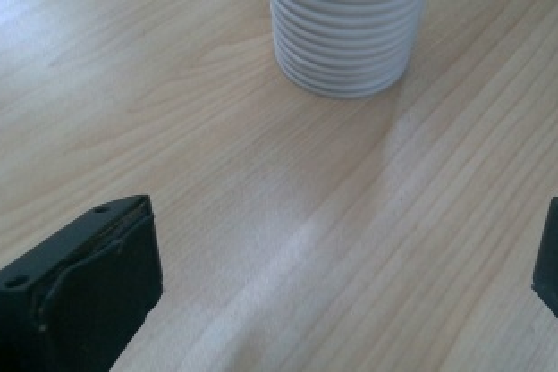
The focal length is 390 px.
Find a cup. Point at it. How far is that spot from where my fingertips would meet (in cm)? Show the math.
Where the fingertips would meet: at (358, 221), depth ≈ 11.2 cm
Cup: at (344, 40), depth ≈ 16.5 cm
Ahead = object depth − fingertip depth = 16.5 − 11.2 = 5.3 cm
Right of the fingertips ≈ -0.1 cm
Down from the fingertips ≈ -7.6 cm
Straight-line distance = √(ahead² + right² + down²) = √(5.3² + (-0.1)² + (-7.6)²) = 9.3 cm
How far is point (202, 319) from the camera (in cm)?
14.6
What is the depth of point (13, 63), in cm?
20.0
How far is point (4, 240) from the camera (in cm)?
15.7
